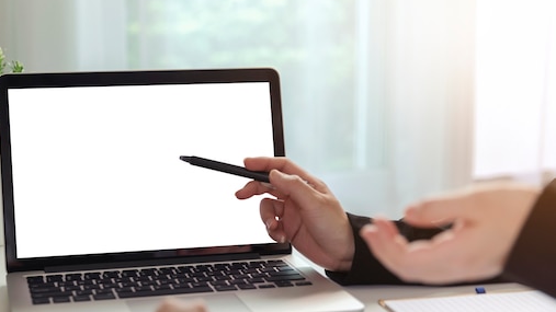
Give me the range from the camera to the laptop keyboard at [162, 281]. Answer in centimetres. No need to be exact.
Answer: It's roughly 122 cm from the lens.
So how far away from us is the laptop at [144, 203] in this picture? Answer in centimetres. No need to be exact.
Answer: About 130 cm from the camera.
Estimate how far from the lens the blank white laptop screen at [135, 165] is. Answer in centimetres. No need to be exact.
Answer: Depth: 130 cm.
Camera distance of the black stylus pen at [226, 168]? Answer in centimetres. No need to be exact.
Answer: Roughly 128 cm.
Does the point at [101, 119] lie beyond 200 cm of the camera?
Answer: no
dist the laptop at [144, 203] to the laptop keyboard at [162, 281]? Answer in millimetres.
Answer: Straight line: 113 mm.
